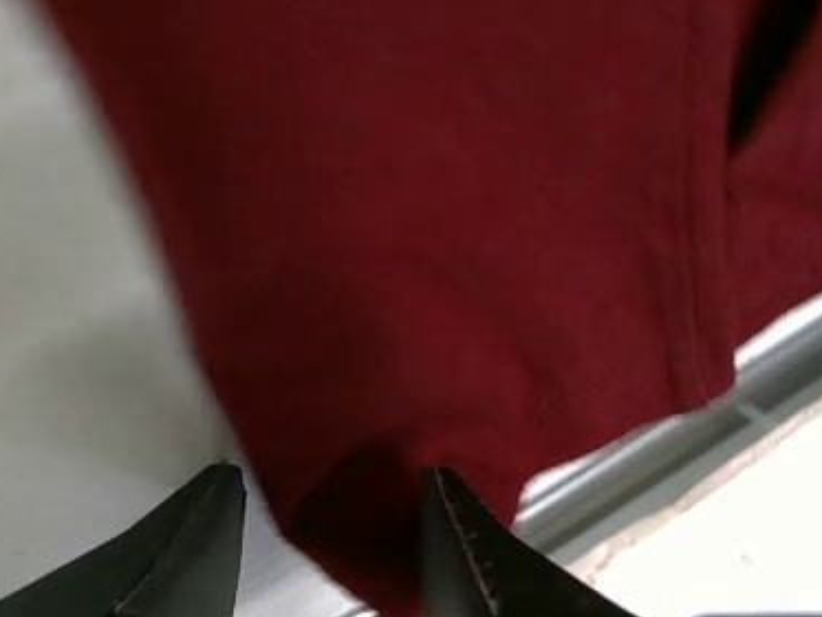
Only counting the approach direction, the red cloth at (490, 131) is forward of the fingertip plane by 3.0 cm.
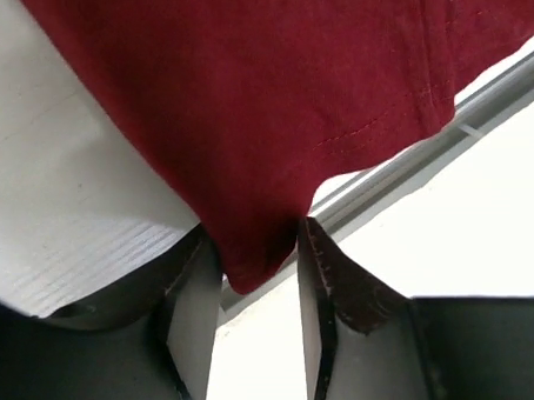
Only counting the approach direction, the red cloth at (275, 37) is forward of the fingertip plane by 1.6 cm.
